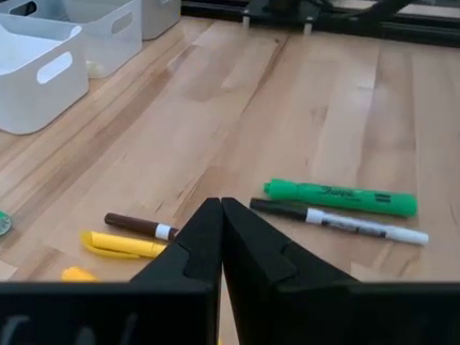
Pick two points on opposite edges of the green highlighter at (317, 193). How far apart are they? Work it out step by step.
Real size ≈ 12.2 cm
Edge pixels: (264, 186), (416, 206)
Size in the image = √((416 − 264)² + (206 − 186)²) = 153 px
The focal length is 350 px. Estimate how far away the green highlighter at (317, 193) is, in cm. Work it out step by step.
Depth = focal length × real size / size in the image = 350 × 12.2 / 153 = 27.9 cm
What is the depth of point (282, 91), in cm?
43.9
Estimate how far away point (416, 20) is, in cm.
53.8
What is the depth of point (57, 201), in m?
0.32
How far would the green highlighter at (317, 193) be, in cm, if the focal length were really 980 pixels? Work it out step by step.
Depth = focal length × real size / size in the image = 980 × 12.2 / 153 = 78.1 cm
